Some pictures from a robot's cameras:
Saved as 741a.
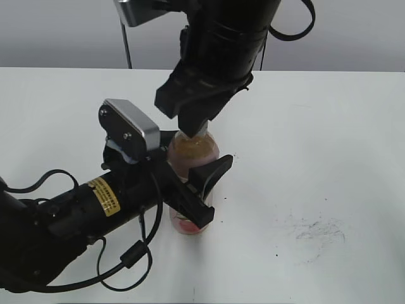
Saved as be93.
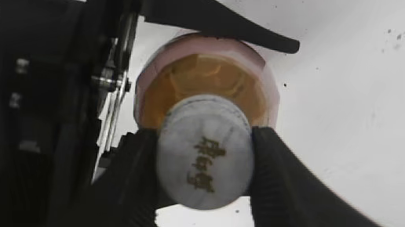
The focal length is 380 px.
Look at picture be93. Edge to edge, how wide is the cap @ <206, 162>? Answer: Edge to edge, the cap @ <206, 162> spans 0.025 metres.
